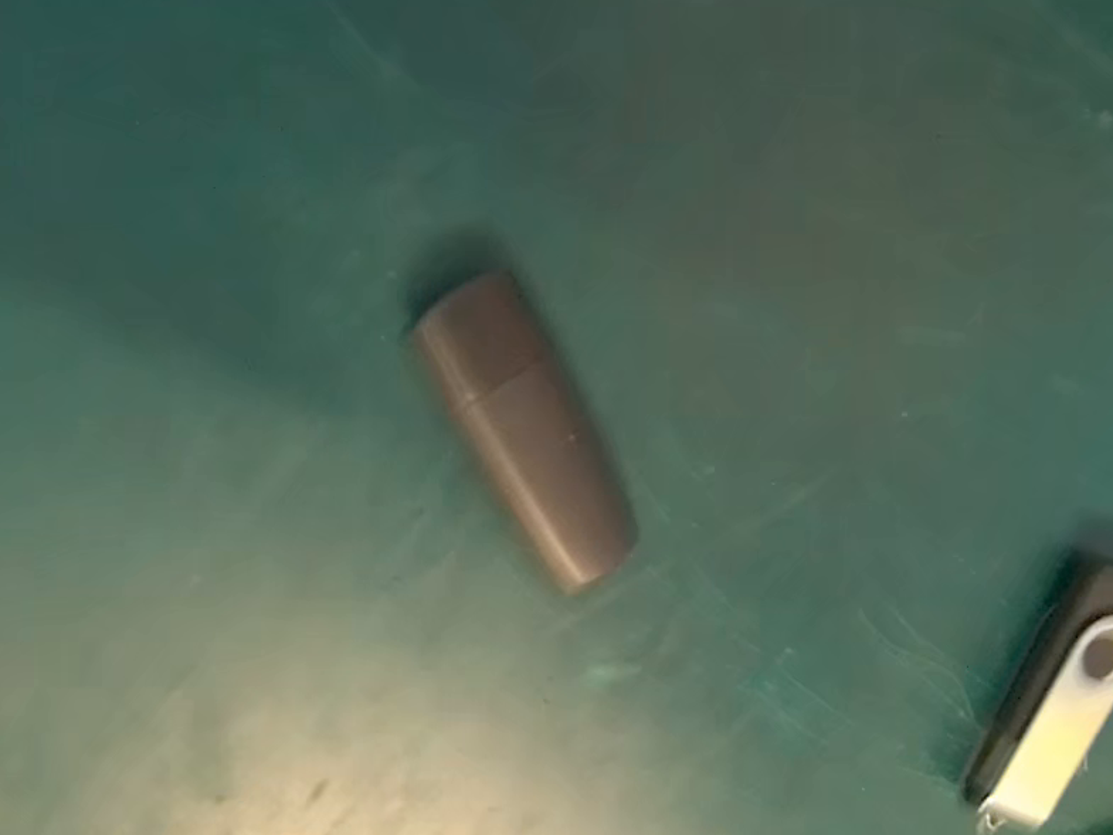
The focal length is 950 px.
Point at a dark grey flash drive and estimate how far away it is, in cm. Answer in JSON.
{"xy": [479, 339], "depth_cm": 15.3}
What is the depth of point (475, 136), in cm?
15.0
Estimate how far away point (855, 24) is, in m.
0.158
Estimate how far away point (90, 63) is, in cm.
13.6
